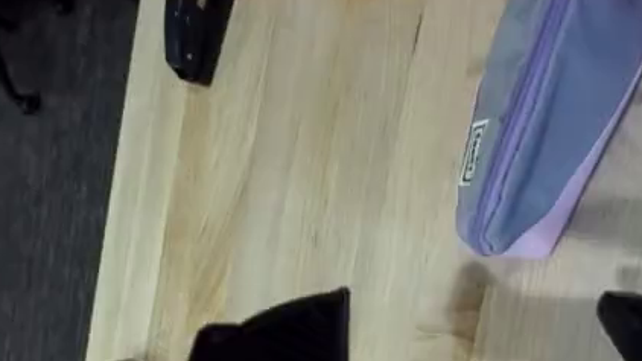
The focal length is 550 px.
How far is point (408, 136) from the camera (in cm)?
41.9
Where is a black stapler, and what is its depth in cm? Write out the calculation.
Position in the image: (197, 3)
Opposite edges: (165, 24), (223, 33)
Size in the image = sqrt((223 - 165)**2 + (33 - 24)**2) = 59 px
Actual size ~ 5.1 cm
Depth = focal length * actual size / size in the image = 550 * 5.1 / 59 = 47.5 cm
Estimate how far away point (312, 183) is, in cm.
46.0
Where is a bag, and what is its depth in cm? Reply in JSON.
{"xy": [578, 26], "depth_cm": 29.9}
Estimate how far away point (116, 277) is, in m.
0.577
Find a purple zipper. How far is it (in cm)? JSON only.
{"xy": [539, 58], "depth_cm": 30.2}
